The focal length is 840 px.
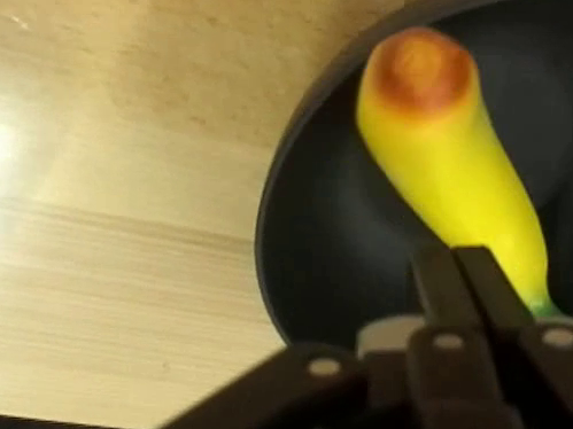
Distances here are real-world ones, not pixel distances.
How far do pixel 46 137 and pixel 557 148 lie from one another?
0.630ft

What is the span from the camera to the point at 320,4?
29.6cm

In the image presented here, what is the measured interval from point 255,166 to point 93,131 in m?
0.061

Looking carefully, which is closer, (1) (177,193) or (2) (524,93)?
(2) (524,93)

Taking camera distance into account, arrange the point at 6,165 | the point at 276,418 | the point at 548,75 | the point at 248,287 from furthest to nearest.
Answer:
1. the point at 248,287
2. the point at 6,165
3. the point at 548,75
4. the point at 276,418

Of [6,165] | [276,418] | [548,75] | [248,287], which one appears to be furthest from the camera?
[248,287]

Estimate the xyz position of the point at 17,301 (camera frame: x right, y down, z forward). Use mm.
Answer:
(-113, 37, 361)

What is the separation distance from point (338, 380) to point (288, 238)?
0.171m

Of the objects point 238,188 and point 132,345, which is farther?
point 132,345

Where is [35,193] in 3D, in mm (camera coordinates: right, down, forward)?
(-96, -8, 332)

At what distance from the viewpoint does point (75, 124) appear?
1.039 feet

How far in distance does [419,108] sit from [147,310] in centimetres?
17.8

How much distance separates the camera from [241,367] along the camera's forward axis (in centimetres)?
38.9

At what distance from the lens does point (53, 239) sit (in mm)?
344

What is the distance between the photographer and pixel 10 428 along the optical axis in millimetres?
1617

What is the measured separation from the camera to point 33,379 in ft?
1.267

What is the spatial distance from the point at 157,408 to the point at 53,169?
0.135 metres

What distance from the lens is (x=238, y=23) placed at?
11.75 inches

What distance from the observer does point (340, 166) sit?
30.8cm

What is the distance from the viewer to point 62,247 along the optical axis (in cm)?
34.6

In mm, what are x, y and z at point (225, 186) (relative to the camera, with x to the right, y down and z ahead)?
(-24, -11, 334)

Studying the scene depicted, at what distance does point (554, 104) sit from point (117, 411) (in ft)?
0.792

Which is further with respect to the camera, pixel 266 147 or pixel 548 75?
pixel 266 147
